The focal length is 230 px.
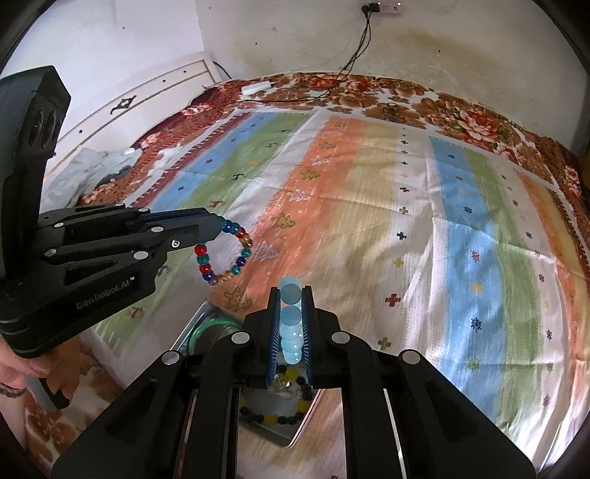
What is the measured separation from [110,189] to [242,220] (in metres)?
0.50

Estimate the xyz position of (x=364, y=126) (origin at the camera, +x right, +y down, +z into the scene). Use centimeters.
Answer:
(20.7, -34.0, 58.6)

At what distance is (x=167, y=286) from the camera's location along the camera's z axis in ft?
0.97

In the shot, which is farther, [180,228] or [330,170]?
[330,170]

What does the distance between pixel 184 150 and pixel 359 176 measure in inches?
20.44

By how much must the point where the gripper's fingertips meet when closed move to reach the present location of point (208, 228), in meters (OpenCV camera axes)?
(-0.055, -0.044, 0.006)

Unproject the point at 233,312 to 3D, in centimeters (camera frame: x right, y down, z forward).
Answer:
(-7.7, 9.1, 27.4)

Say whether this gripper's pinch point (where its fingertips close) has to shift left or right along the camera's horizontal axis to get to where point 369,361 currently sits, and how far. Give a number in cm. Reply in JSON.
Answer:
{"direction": "right", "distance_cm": 2.4}

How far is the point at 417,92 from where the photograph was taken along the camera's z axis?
669mm

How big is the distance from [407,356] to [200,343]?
0.21 m

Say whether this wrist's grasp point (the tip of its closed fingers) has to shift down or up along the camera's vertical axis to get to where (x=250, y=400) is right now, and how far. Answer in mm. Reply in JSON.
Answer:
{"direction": "down", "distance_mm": 134}

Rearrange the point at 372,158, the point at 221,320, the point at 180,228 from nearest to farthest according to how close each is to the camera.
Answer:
1. the point at 180,228
2. the point at 221,320
3. the point at 372,158

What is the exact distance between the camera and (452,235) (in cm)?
30.9

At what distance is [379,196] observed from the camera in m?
0.38

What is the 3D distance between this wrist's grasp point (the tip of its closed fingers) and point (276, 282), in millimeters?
170

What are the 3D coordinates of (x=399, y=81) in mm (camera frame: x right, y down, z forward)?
(445, -675, 704)

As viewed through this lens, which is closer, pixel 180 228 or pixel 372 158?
pixel 180 228

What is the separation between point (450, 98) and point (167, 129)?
45.47 inches

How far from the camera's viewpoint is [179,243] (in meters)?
0.11

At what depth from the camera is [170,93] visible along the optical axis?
822 millimetres

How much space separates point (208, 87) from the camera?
0.96 metres

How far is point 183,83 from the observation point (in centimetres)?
86.2

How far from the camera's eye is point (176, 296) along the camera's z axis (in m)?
0.28

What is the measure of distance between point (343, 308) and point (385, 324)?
5.6 centimetres

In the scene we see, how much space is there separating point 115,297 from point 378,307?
0.27 m

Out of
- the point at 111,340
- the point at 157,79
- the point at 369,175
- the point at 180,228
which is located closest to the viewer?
the point at 180,228

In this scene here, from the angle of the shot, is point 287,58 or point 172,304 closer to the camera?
point 172,304
